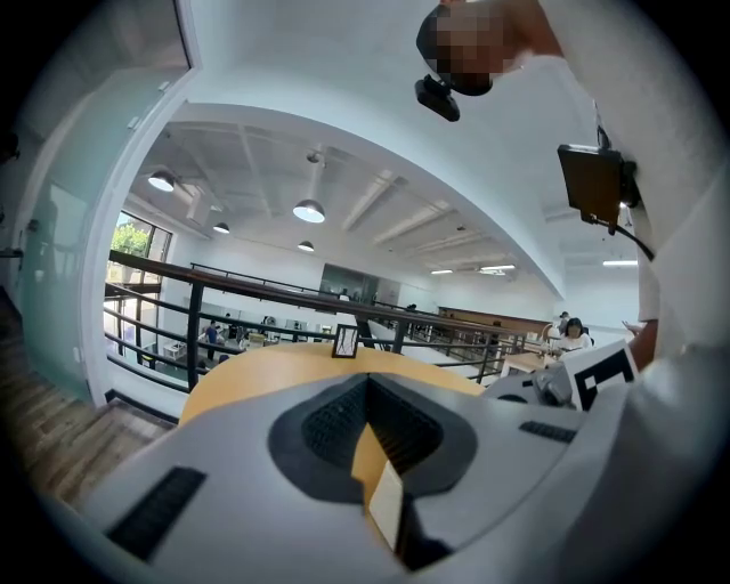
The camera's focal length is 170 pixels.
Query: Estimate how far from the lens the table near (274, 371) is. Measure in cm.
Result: 46.2cm
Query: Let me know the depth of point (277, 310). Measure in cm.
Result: 550.2cm
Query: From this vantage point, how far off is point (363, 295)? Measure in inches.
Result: 243.1in
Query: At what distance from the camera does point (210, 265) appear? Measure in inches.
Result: 171.6in
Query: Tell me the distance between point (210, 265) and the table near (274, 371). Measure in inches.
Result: 240.6in
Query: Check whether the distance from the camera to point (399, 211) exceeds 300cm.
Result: yes
